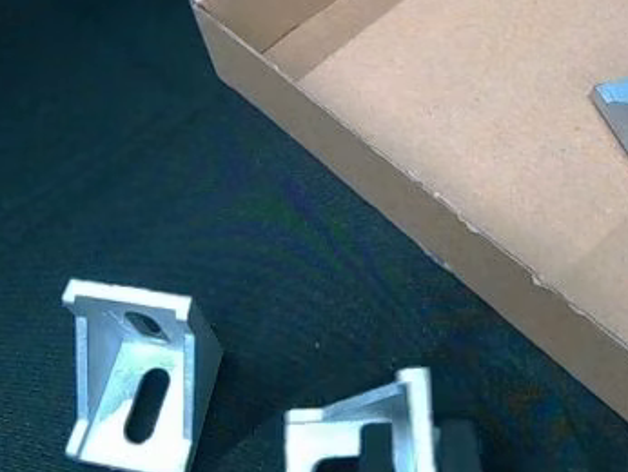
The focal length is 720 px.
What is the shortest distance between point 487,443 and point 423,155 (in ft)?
0.324

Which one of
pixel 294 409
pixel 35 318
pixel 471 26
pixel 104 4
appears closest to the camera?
pixel 294 409

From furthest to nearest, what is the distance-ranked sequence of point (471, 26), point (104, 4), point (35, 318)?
1. point (104, 4)
2. point (471, 26)
3. point (35, 318)

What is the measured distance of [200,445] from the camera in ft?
0.691

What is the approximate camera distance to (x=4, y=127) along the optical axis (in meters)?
0.277

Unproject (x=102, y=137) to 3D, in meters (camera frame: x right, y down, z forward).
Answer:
(-0.078, -0.037, 0.270)

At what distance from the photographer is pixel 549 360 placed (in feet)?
0.689

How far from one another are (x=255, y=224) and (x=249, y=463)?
3.06 inches

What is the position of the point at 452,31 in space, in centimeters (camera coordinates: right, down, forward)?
(5.5, -8.1, 27.5)

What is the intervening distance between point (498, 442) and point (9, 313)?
0.517 feet

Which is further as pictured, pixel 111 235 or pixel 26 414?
pixel 111 235

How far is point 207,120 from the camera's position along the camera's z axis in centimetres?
26.8

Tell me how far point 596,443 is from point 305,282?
0.098m

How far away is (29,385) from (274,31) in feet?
0.501

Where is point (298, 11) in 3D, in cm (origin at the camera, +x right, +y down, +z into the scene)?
(-0.6, -8.9, 28.0)

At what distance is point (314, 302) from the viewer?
8.98 inches

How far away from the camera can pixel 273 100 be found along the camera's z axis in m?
0.247

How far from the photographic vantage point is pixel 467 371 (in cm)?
21.2

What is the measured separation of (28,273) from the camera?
24.5 cm

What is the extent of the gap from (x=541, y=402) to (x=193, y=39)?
0.192 meters

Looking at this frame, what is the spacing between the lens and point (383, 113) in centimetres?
25.9

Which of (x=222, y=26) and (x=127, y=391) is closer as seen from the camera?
(x=127, y=391)

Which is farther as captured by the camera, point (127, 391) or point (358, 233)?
point (358, 233)
